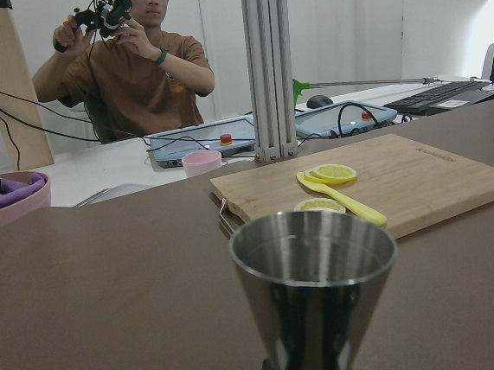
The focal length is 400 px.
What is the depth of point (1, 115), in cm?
97.8
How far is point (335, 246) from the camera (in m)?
0.137
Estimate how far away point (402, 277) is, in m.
0.360
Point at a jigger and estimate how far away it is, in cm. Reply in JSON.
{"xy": [314, 268], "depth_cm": 13.8}
